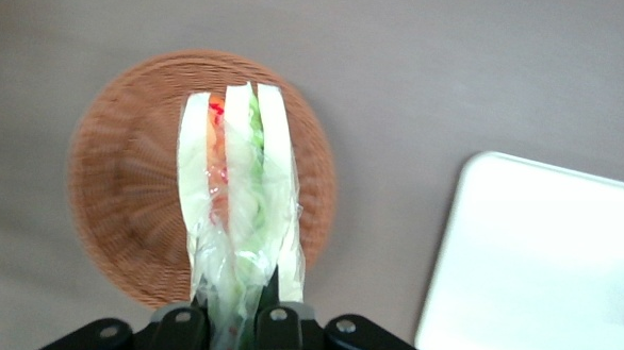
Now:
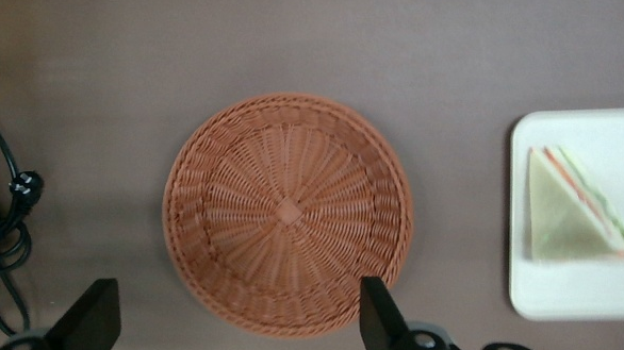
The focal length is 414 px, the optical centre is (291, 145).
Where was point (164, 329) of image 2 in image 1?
[51, 270]
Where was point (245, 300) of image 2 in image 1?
[134, 262]
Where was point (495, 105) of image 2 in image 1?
[457, 132]
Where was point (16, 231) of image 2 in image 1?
out of view
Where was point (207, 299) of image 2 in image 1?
[91, 249]
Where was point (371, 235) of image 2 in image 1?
hidden
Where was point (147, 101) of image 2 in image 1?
[95, 28]
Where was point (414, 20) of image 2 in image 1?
[395, 18]
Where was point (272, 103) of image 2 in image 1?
[213, 61]
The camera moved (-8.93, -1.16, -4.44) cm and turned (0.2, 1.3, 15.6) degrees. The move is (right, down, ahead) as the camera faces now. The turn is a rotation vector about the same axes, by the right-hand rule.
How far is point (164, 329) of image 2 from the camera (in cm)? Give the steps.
In image 1: (51, 270)
Lens distortion: small
Without the rotation = (51, 270) rotated by (-0.2, -1.3, -15.6) degrees = (82, 335)
Shift in x = 82 - 164 = -82 px
Pixels from centre = 82 - 291 = -209 px
Depth = (focal length * move right - pixels from centre * move ahead) / shift = (414 * (-8.93) - (-209) * (-4.44)) / (-82) = (-3697.02 - 927.96) / (-82) = -4624.98 / (-82) = 56.4 cm
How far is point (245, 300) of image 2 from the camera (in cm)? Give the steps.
In image 1: (134, 262)
Lens distortion: small
Without the rotation = (134, 262) rotated by (-0.2, -1.3, -15.6) degrees = (161, 304)
Shift in x = 161 - 245 = -84 px
Pixels from centre = 161 - 291 = -130 px
Depth = (focal length * move right - pixels from centre * move ahead) / shift = (414 * (-8.93) - (-130) * (-4.44)) / (-84) = (-3697.02 - 577.2) / (-84) = -4274.22 / (-84) = 50.9 cm
